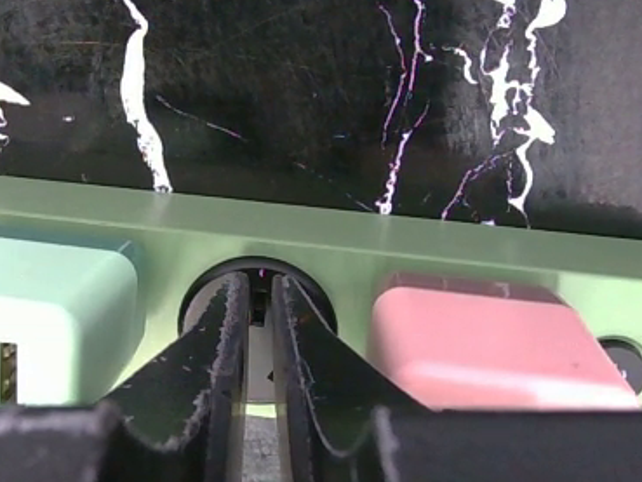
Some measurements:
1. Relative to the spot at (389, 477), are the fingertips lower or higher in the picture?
higher
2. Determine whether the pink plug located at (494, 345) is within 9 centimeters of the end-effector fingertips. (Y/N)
Y
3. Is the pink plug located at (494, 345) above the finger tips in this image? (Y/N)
N
